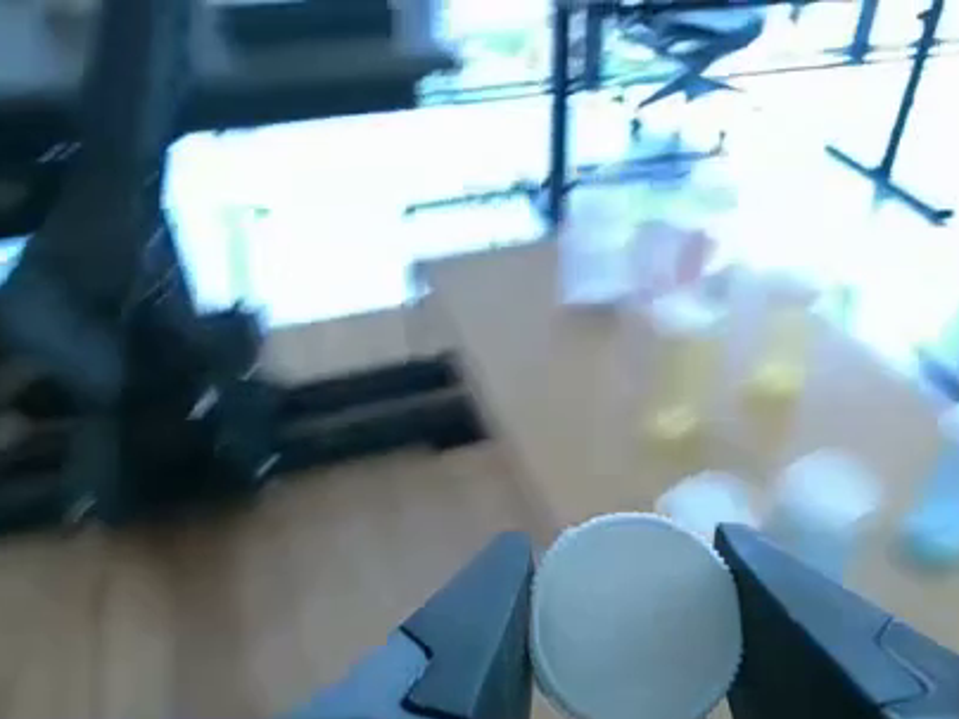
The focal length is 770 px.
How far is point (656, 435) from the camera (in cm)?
33.2
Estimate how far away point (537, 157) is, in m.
2.924
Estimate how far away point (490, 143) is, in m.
3.006
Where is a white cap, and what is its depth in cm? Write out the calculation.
Pixel: (637, 641)
Edges: (541, 559), (722, 694)
Span in pixels = √((722 - 541)² + (694 - 559)²) = 226 px
Physical span ≈ 2.6 cm
Distance = focal length · physical span / span in pixels = 770 · 2.6 / 226 = 8.9 cm
